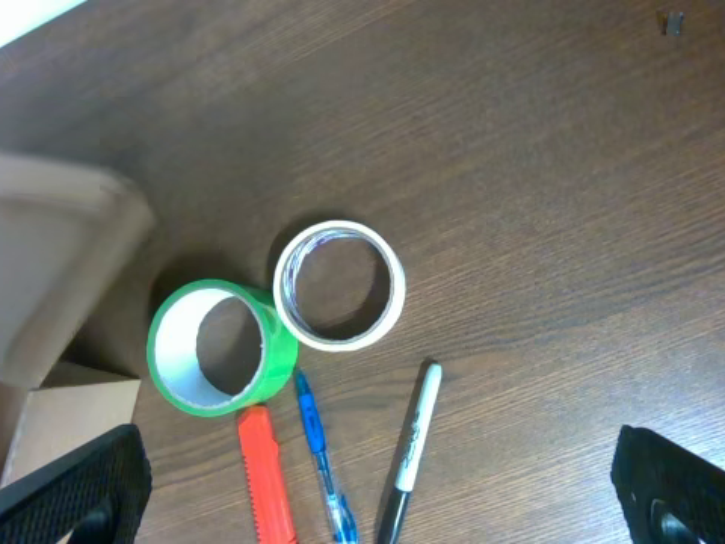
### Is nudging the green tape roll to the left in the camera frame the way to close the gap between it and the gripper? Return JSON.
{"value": "no"}

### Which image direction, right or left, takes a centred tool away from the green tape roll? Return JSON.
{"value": "right"}

